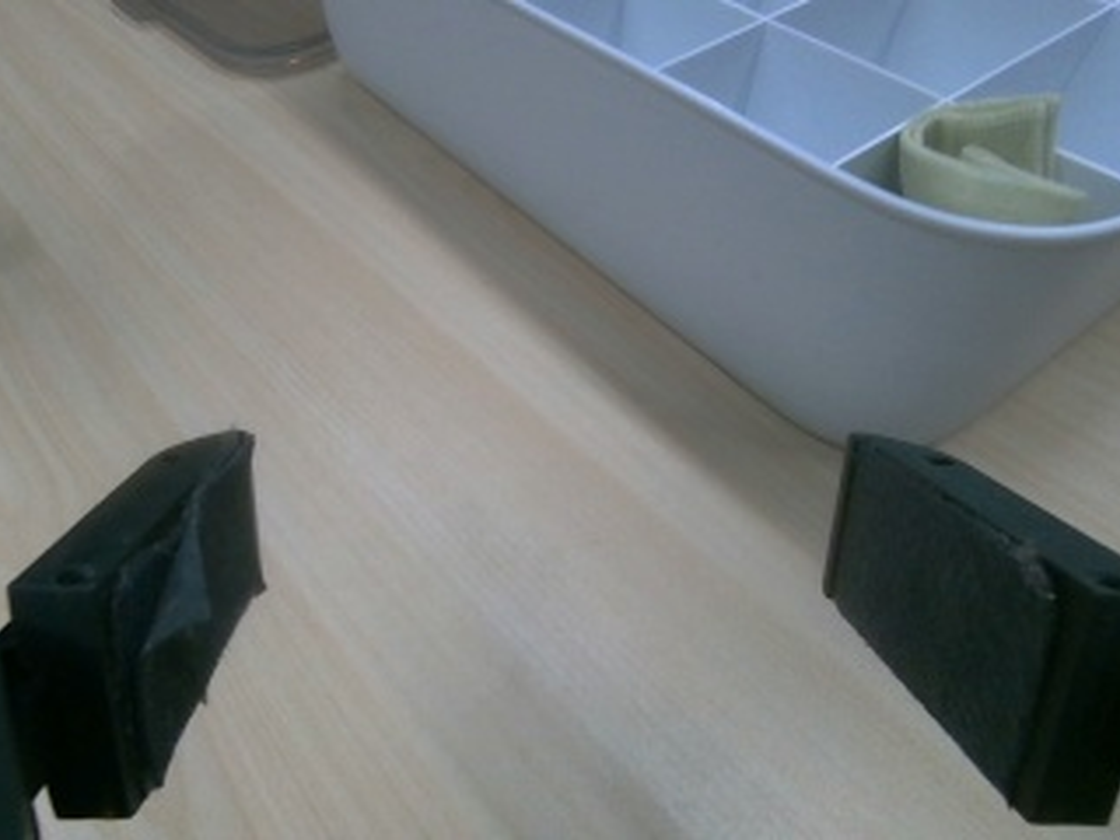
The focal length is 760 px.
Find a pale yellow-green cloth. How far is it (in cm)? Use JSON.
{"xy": [981, 169], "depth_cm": 17.3}
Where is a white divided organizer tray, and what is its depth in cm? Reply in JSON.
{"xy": [680, 124], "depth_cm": 17.3}
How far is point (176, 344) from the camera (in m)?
0.241
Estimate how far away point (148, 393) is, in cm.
22.9
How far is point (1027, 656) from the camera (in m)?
0.068
